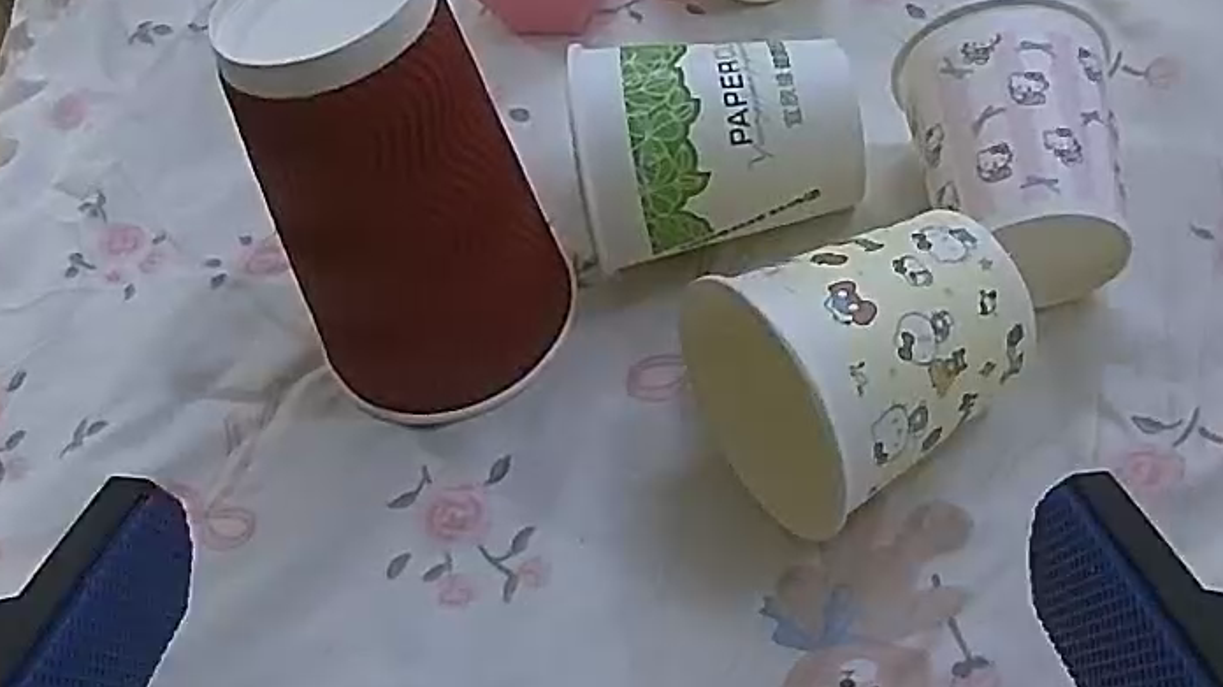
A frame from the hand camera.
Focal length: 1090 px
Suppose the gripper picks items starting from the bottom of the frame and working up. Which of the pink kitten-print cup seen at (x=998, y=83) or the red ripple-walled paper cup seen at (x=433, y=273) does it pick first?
the red ripple-walled paper cup

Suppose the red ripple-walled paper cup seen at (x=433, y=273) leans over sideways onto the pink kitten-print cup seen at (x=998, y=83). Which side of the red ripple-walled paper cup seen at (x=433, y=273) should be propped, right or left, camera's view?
right

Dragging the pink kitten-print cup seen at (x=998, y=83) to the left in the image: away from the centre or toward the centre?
toward the centre

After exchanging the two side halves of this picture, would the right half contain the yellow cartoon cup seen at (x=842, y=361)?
no

